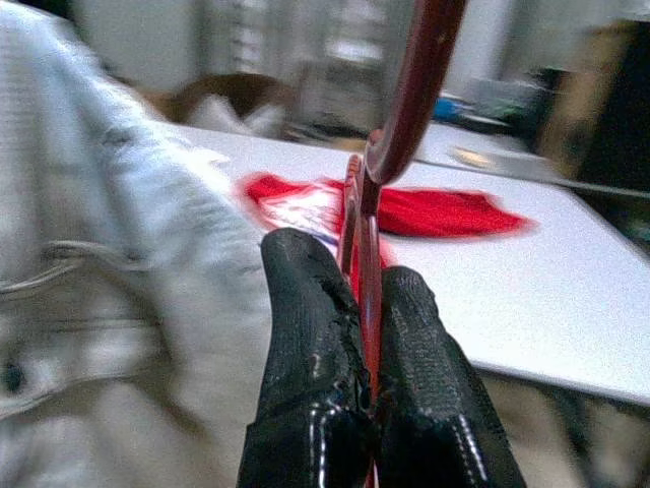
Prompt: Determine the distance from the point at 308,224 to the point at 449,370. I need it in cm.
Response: Approximately 51.8 centimetres

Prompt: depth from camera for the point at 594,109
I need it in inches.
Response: Approximately 34.1 inches

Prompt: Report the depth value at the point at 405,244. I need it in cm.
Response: Approximately 54.0 centimetres

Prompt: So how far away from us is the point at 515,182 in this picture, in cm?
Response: Approximately 79.0 centimetres

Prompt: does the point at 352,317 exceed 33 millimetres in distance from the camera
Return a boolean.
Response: True

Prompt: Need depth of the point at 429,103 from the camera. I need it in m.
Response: Approximately 0.061 metres

